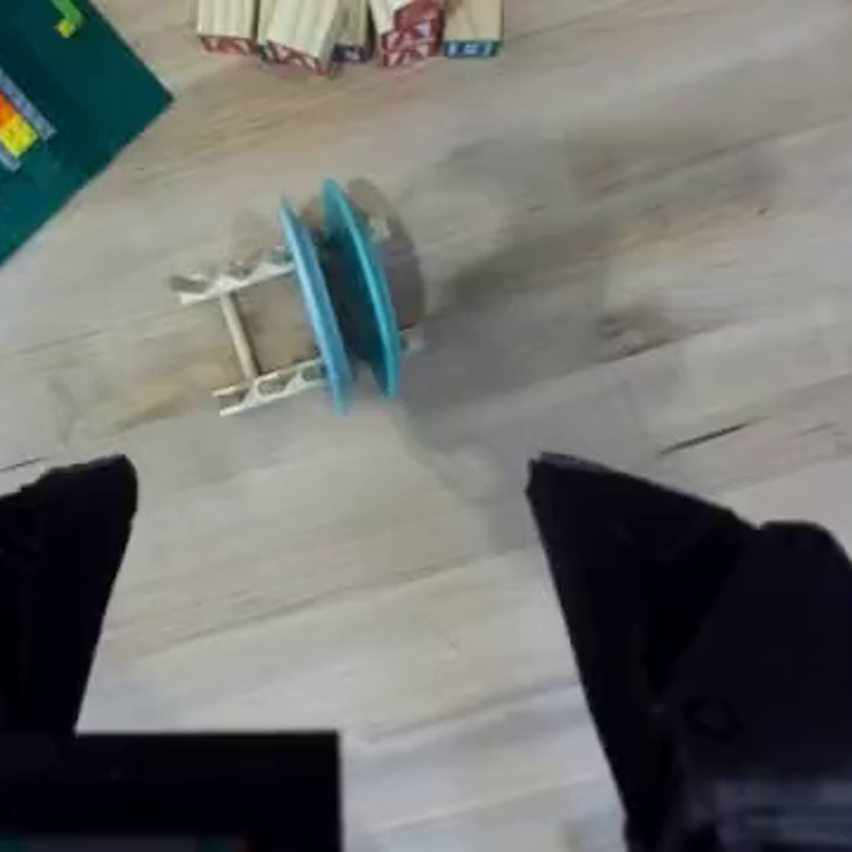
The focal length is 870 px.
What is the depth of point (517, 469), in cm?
50.5
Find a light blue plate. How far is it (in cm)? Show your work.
Position in the image: (297, 235)
Edges: (291, 212), (347, 403)
Apparent size = sqrt((347 - 291)^2 + (403 - 212)^2) = 199 px
True size ≈ 9.6 cm
Depth = focal length * true size / apparent size = 870 * 9.6 / 199 = 42.0 cm
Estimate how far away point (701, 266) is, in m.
0.486
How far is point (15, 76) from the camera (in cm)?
50.7
